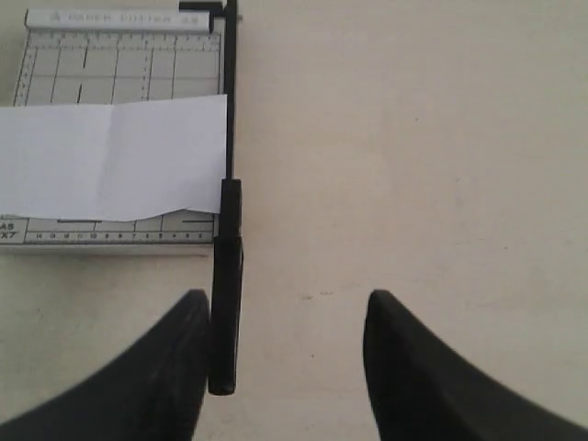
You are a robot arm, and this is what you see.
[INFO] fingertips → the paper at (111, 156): 11.7 in
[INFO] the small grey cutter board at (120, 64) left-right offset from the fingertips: left 5.7 in
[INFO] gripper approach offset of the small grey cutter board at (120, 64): 12.5 in
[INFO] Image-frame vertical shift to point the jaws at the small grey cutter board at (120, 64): up
